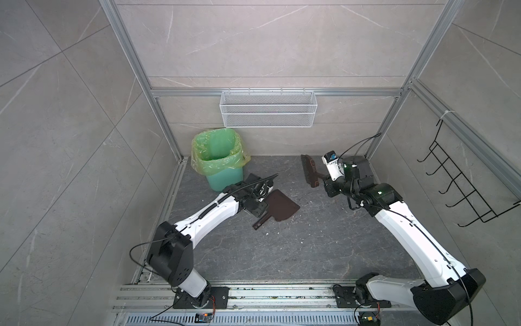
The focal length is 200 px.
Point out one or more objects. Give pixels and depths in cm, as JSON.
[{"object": "black wire hook rack", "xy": [470, 194], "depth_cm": 63.5}, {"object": "white wire mesh basket", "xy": [237, 112], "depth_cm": 95.5}]
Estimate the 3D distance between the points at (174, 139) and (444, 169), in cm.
127.7
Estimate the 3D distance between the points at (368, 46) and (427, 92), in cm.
30.6
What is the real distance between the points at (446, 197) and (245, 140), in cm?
95.8
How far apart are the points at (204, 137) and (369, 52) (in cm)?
81.4
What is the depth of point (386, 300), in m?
0.59
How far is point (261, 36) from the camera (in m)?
0.77
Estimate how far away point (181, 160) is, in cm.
124.8
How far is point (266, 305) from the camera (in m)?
0.74
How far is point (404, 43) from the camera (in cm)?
79.7
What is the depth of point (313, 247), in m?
0.88
